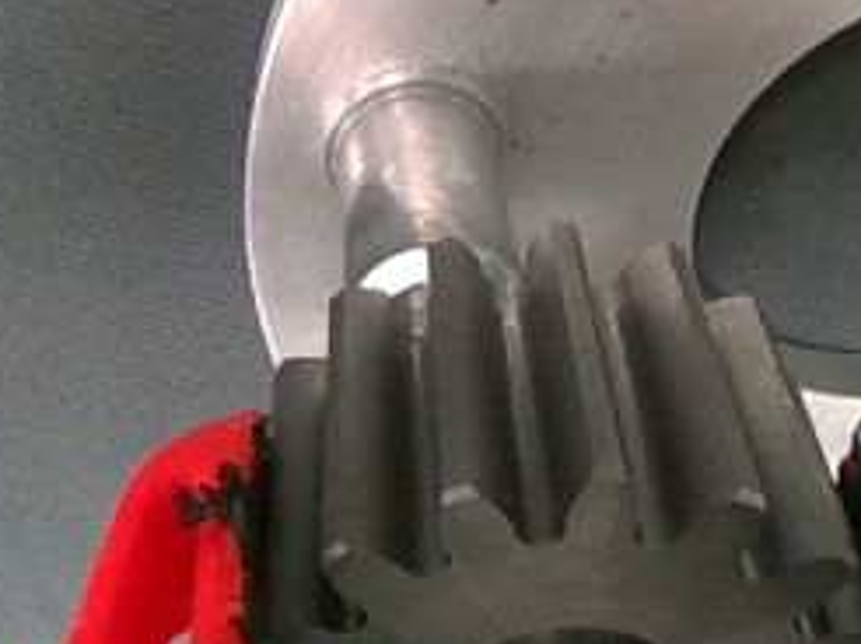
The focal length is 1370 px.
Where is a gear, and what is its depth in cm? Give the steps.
Location: (561, 568)
Edges: (269, 580), (844, 528)
Apparent size = sqrt((844 - 269)**2 + (580 - 528)**2) = 577 px
Physical size ~ 3.5 cm
Depth = focal length * physical size / apparent size = 1370 * 3.5 / 577 = 8.3 cm
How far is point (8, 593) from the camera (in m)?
0.166
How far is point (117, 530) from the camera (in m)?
0.083
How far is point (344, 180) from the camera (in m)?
0.124
